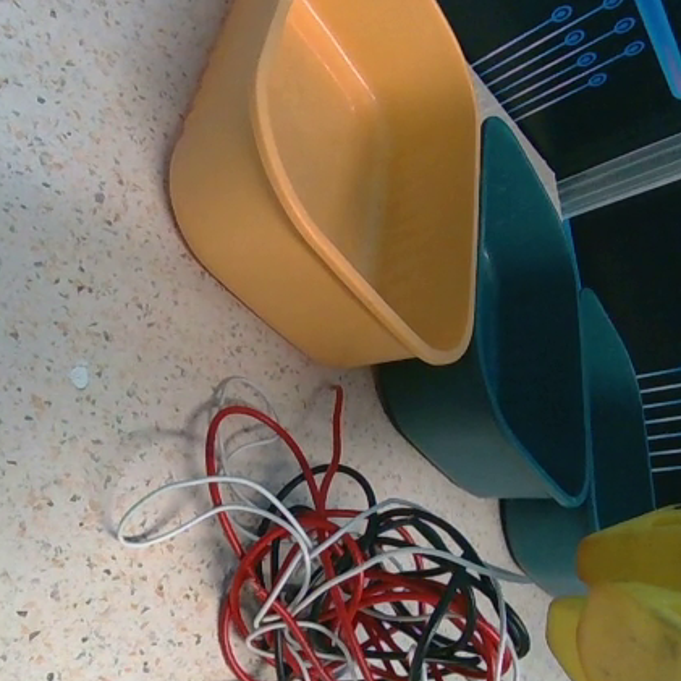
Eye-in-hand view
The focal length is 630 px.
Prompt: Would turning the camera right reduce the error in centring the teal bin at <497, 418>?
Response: yes

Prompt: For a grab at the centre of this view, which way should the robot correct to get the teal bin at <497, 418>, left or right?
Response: right

